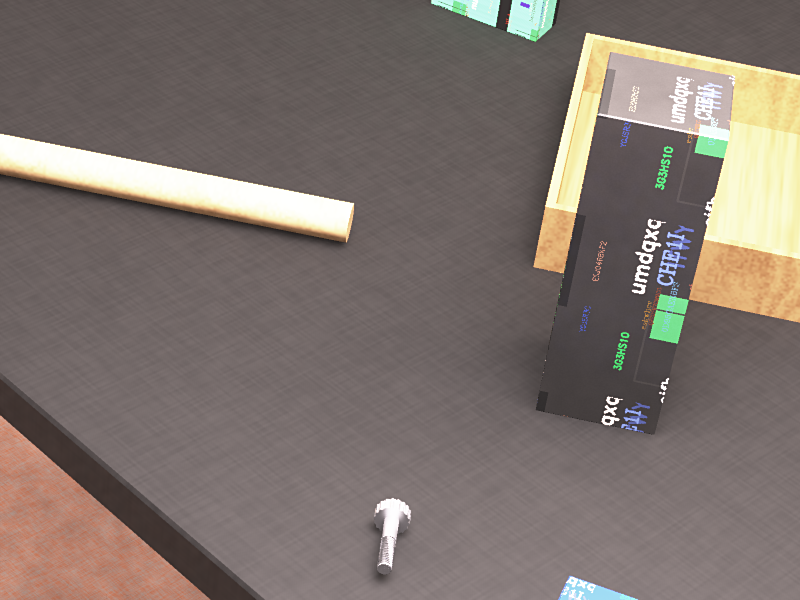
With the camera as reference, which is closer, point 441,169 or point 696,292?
point 696,292

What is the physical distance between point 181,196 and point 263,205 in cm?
5.2

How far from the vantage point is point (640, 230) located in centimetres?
115.4

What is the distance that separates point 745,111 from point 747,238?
149 millimetres

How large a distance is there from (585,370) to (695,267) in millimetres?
95

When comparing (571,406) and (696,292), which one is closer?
(571,406)

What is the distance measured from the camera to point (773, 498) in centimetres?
119.9

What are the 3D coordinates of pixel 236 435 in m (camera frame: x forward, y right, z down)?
(1.185, -0.090, 0.075)

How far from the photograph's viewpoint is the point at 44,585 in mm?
2293

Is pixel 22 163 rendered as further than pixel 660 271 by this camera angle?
Yes

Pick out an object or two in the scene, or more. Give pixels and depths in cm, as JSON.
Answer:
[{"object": "box", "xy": [636, 241], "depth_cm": 115.9}]

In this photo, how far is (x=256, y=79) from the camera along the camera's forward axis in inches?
58.94

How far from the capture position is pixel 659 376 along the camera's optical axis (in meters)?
1.207

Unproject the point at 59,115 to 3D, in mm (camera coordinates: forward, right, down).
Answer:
(1427, -226, -123)

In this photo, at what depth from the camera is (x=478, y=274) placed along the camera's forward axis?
1339mm

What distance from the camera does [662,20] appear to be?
1644 millimetres

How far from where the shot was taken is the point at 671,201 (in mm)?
1141

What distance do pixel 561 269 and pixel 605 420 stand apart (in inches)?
5.89
